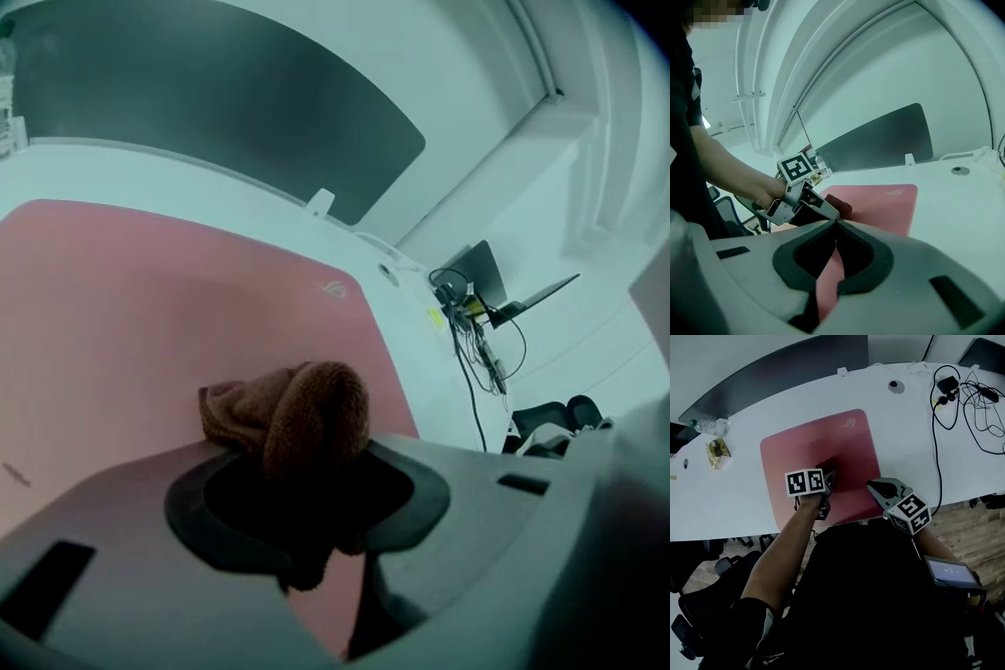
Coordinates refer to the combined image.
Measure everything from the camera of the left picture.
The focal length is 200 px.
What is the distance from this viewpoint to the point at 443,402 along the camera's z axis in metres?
0.303

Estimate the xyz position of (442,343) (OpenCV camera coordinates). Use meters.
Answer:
(0.256, 0.020, 0.449)

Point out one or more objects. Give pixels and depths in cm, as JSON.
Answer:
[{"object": "cloth", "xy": [304, 407], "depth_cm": 6.9}]

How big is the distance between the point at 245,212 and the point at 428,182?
710mm

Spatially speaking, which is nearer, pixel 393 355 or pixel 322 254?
pixel 393 355

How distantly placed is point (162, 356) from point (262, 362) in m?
0.067

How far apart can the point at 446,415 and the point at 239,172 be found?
0.518 metres

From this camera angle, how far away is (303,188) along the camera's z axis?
12.18 inches

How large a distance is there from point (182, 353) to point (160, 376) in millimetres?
21

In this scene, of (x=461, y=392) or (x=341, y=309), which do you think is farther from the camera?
(x=461, y=392)

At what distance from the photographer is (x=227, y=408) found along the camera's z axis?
91 mm

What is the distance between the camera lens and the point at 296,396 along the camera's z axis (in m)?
0.069

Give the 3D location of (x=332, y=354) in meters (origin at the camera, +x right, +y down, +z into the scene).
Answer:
(-0.002, 0.018, 0.189)

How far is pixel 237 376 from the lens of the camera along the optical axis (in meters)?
0.119

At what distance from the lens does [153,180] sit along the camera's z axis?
145 millimetres

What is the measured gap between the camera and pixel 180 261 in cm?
12.8

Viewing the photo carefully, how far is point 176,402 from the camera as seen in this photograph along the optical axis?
86mm

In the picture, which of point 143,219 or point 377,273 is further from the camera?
point 377,273
